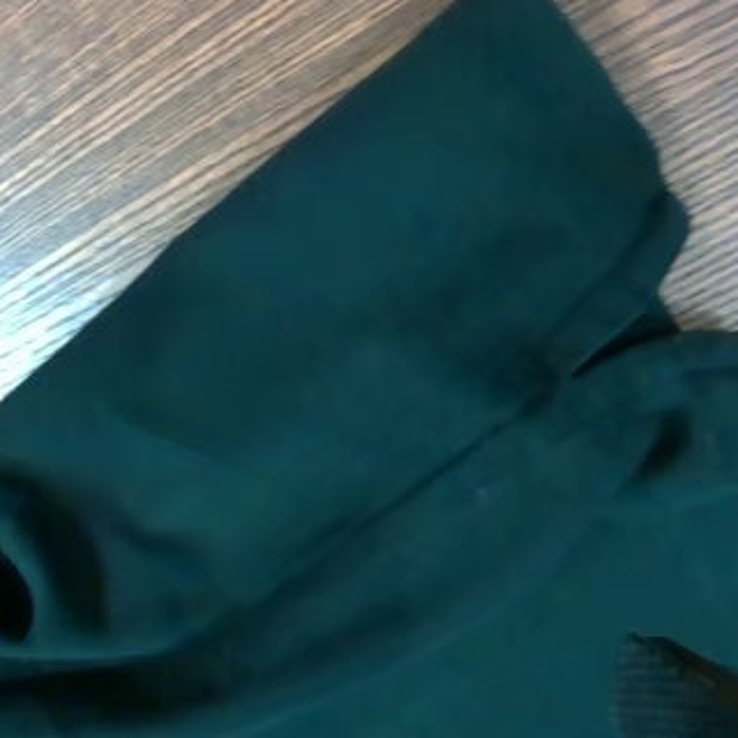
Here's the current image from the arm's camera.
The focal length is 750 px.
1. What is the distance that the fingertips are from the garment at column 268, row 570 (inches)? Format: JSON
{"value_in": 3.9}
